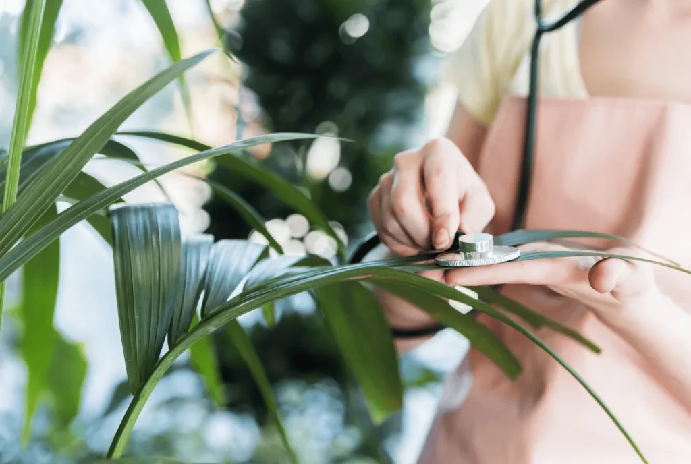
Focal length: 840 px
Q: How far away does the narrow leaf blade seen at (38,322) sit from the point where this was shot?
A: It's 61.1 centimetres away.
